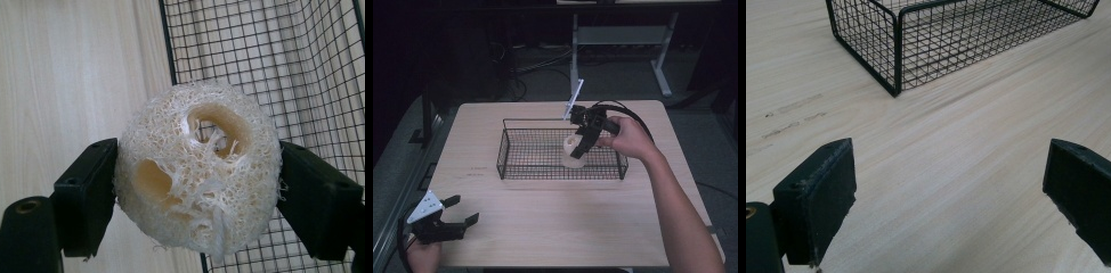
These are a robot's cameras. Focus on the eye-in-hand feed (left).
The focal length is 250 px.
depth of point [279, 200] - 9cm
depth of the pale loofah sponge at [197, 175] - 8cm
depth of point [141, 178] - 8cm
